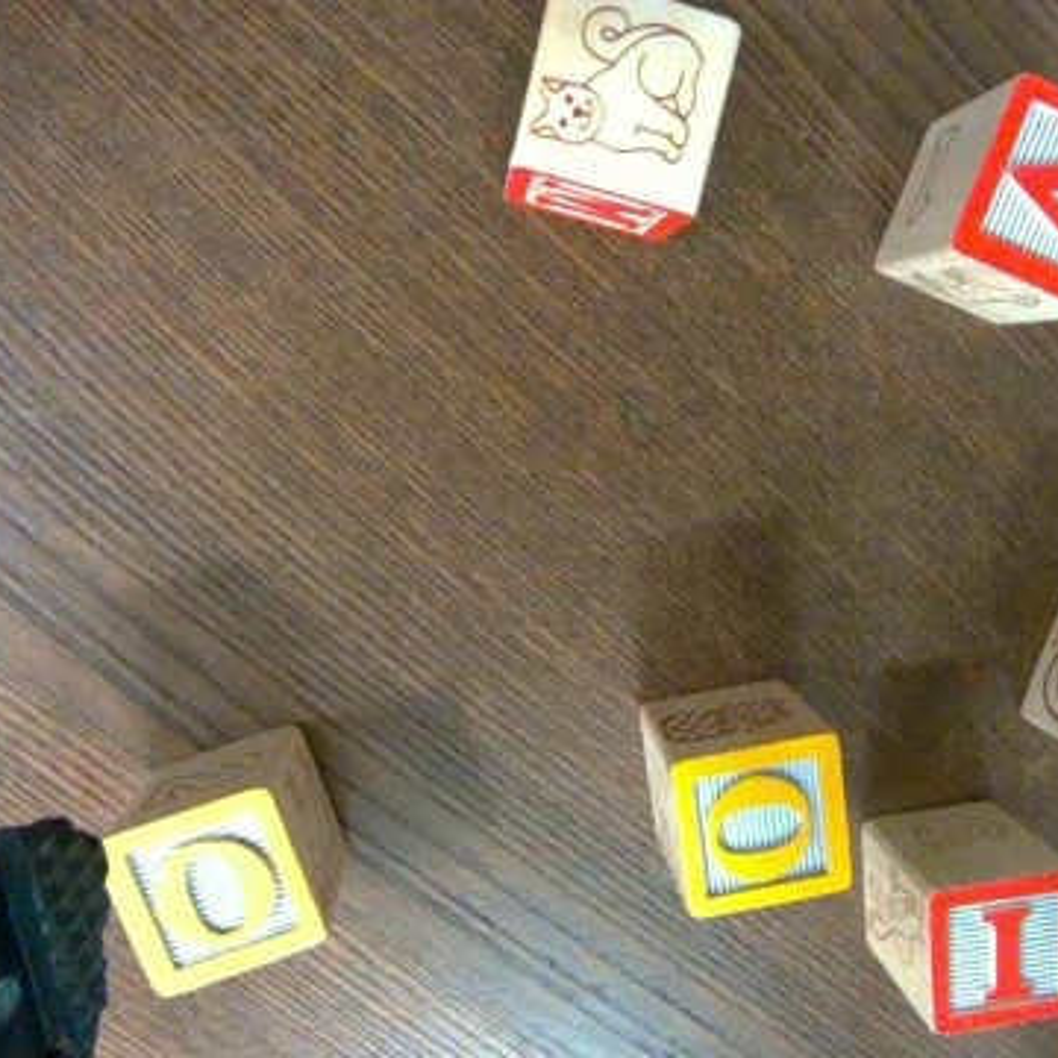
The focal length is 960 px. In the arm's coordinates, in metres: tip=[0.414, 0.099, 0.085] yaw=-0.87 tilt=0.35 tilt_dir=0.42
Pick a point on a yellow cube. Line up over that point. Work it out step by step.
Yellow cube: pixel (739, 745)
Where the gripper would land: (517, 643)
Error right in the picture ≈ 0.038 m
Error up in the picture ≈ -0.011 m
Picture right, in the arm's axes = (cos(yaw), sin(yaw)) = (cos(-0.87), sin(-0.87)) = (0.645, -0.764)
Picture up, in the arm's axes = (-sin(yaw), cos(yaw)) = (0.764, 0.645)
Move = error right · picture right + error up · picture up = 0.038 · (0.645, -0.764) + (-0.011) · (0.764, 0.645) = (0.016, -0.036) m
Target = tip + move = (0.414, 0.099) + (0.016, -0.036) = (0.430, 0.063) m
Length of the move = √(0.016² + (-0.036)²) = 0.039 m
Lined up already (within 0.02 m)? 0.039 ≥ 0.02, so no
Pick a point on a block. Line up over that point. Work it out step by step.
Block: pixel (1033, 186)
Where the gripper would land: (517, 643)
Error right in the picture ≈ 0.084 m
Error up in the picture ≈ 0.085 m
Picture right, in the arm's axes = (cos(yaw), sin(yaw)) = (cos(-0.87), sin(-0.87)) = (0.645, -0.764)
Picture up, in the arm's axes = (-sin(yaw), cos(yaw)) = (0.764, 0.645)
Move = error right · picture right + error up · picture up = 0.084 · (0.645, -0.764) + 0.085 · (0.764, 0.645) = (0.119, -0.009) m
Target = tip + move = (0.414, 0.099) + (0.119, -0.009) = (0.533, 0.090) m
Length of the move = √(0.119² + (-0.009)²) = 0.119 m
Lined up already (within 0.02 m)? 0.119 ≥ 0.02, so no
